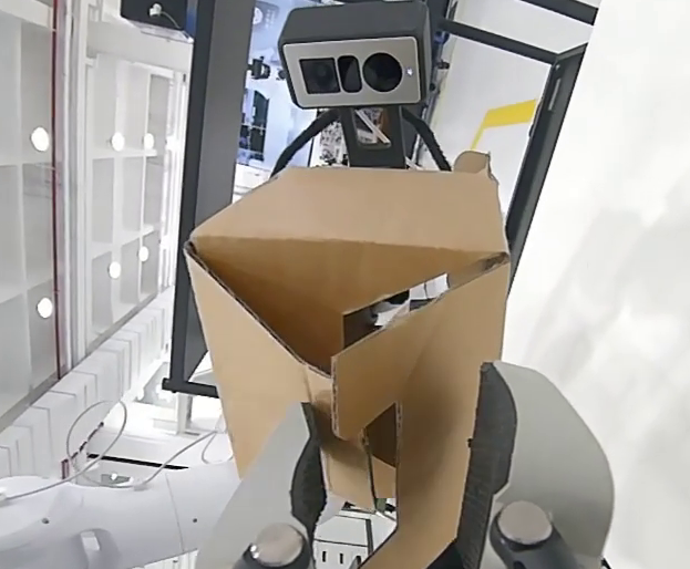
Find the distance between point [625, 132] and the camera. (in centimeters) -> 47.8 centimeters
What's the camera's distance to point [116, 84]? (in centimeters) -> 579.0 centimeters
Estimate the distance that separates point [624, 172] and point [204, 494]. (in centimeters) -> 49.0 centimeters
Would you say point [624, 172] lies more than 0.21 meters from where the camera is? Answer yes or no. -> yes
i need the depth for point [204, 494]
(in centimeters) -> 50.5 centimeters
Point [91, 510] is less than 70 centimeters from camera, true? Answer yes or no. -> yes
